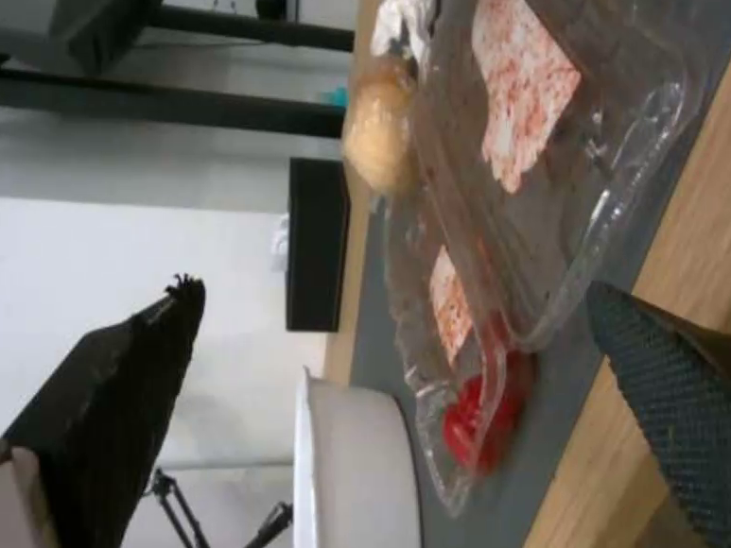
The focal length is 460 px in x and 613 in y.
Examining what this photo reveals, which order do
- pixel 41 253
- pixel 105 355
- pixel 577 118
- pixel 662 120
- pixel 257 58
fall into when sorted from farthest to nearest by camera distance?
pixel 257 58 → pixel 41 253 → pixel 577 118 → pixel 662 120 → pixel 105 355

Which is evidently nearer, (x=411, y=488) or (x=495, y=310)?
(x=495, y=310)

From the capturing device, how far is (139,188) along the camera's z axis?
0.832 m

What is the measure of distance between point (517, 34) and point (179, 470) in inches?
43.34

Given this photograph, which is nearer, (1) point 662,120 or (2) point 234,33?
(1) point 662,120

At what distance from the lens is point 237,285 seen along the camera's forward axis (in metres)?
0.910

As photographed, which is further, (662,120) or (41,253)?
(41,253)

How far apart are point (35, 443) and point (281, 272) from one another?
2.801 ft

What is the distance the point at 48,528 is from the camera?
0.219 feet

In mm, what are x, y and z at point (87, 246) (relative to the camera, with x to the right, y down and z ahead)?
(-501, -38, 812)

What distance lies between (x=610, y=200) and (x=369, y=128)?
25.6 centimetres

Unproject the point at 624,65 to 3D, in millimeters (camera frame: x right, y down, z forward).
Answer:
(98, -59, 175)

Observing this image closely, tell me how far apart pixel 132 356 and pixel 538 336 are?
180mm

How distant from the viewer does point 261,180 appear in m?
0.941

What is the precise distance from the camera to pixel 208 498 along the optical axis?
1.105 meters

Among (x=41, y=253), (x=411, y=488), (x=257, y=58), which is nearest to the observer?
(x=411, y=488)

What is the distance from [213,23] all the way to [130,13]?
0.451m

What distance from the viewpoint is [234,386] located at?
1022 millimetres

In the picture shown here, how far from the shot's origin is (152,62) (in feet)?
3.895

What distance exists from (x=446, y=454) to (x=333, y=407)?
148mm

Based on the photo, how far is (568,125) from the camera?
20.4 centimetres

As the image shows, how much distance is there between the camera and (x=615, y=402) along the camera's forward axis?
0.585 feet

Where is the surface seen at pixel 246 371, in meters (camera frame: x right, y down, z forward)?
(-0.266, 0.161, 1.008)
